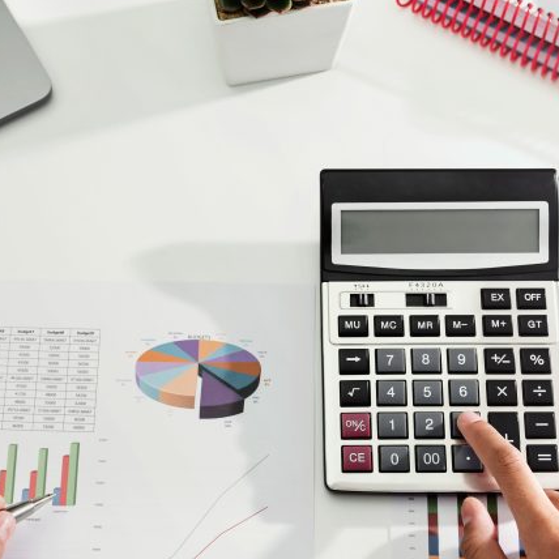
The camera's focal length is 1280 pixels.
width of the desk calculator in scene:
12.2cm
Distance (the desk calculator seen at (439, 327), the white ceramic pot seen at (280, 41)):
17.5cm
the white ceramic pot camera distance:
68.5cm
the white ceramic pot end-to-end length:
6.8cm
